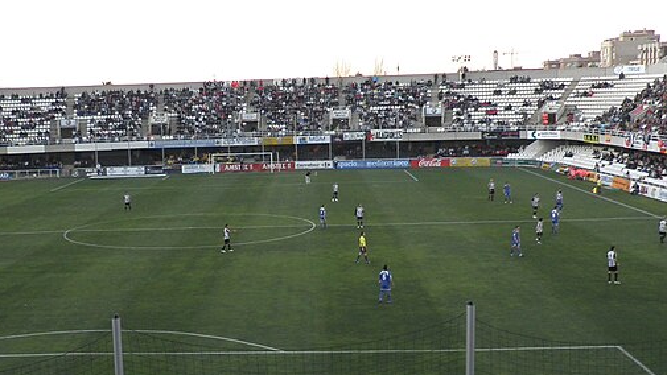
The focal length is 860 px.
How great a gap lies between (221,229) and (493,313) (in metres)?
18.7

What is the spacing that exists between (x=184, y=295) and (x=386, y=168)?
161ft

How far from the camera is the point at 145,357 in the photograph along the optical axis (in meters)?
18.8

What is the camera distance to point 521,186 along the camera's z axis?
179 ft

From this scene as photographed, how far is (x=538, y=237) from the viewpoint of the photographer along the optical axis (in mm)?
34441

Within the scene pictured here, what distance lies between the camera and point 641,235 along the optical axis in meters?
35.4

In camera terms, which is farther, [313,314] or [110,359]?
[313,314]

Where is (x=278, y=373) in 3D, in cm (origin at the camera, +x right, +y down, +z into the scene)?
(-118, 391, 1780)

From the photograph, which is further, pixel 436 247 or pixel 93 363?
pixel 436 247

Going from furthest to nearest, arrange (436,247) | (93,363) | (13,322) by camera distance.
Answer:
(436,247) → (13,322) → (93,363)

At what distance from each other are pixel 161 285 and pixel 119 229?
43.7 ft

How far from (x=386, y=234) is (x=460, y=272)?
8480mm

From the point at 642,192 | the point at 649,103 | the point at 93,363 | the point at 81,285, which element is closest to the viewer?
the point at 93,363

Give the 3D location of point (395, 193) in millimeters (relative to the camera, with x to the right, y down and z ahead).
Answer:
(3675, 407, 52601)

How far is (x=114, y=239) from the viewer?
36.2 m

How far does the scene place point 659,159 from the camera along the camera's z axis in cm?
5514

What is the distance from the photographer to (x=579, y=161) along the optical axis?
65.5 metres

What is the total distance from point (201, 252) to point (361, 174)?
35.2 meters

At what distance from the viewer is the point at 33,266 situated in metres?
30.4

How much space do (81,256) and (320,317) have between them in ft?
44.1

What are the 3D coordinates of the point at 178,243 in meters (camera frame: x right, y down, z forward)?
(-6.45, 2.34, 35.07)

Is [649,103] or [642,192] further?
[649,103]

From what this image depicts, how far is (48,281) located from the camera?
2759 cm
